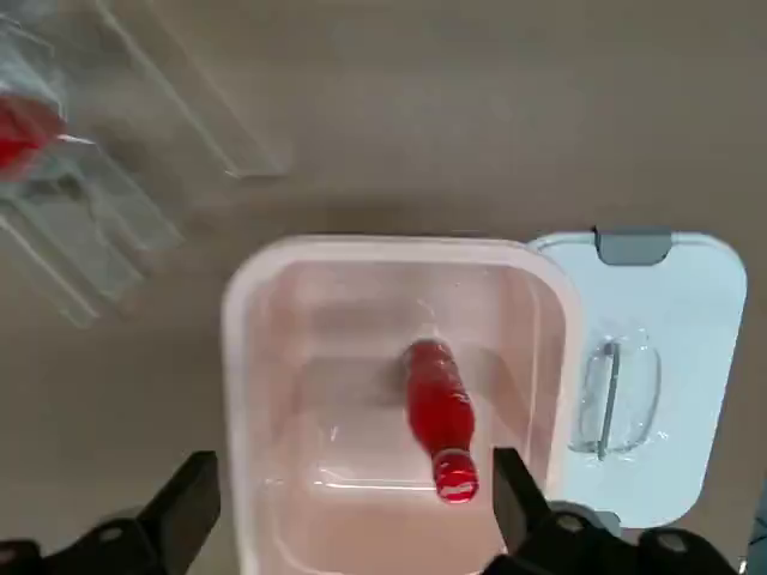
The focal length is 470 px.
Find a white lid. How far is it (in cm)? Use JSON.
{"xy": [641, 480], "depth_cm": 49.2}
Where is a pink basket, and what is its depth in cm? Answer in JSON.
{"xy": [258, 397], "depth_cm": 34.4}
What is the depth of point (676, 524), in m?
0.513
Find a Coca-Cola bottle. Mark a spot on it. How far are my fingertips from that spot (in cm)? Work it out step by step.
Where the fingertips would meet: at (359, 452), depth ≈ 15.6 cm
Coca-Cola bottle: at (440, 401), depth ≈ 35.4 cm
Ahead = object depth - fingertip depth = 35.4 - 15.6 = 19.8 cm
Right of the fingertips ≈ 5.1 cm
Down from the fingertips ≈ 3.1 cm
Total distance = sqrt(ahead^2 + right^2 + down^2) = sqrt(19.8^2 + 5.1^2 + 3.1^2) = 20.7 cm
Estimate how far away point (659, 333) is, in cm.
44.6
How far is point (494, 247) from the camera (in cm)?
28.8
